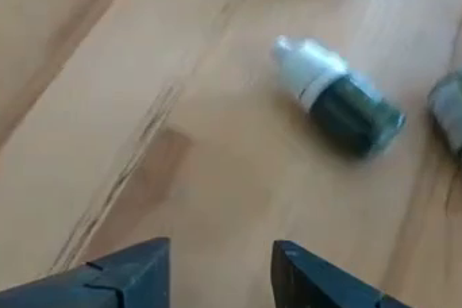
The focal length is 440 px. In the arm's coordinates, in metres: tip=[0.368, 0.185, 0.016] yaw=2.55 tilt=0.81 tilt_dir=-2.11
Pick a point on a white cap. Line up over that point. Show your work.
White cap: pixel (307, 69)
Going straight down, the gripper lands at: (226, 274)
Error right in the image ~ 0.027 m
Error up in the image ~ 0.062 m
Image right, in the arm's axes = (cos(yaw), sin(yaw)) = (cos(2.55), sin(2.55)) = (-0.830, 0.558)
Image up, in the arm's axes = (-sin(yaw), cos(yaw)) = (-0.558, -0.830)
Move = error right * image right + error up * image up = 0.027 * (-0.830, 0.558) + 0.062 * (-0.558, -0.830) = (-0.057, -0.036) m
Goal = tip + move = (0.368, 0.185) + (-0.057, -0.036) = (0.311, 0.149) m
Length of the move = sqrt((-0.057)**2 + (-0.036)**2) = 0.067 m
Lined up already (within 0.02 m)? 0.067 >= 0.02, so no
